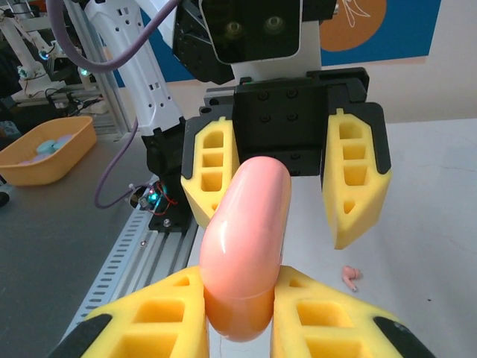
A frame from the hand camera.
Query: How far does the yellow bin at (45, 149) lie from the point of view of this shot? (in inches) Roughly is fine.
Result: 29
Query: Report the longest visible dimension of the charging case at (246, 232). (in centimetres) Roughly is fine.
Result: 5
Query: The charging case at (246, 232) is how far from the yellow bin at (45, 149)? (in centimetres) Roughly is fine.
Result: 84
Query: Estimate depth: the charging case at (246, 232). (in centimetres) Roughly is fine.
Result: 7
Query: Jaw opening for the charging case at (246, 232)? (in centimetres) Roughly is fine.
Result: 2
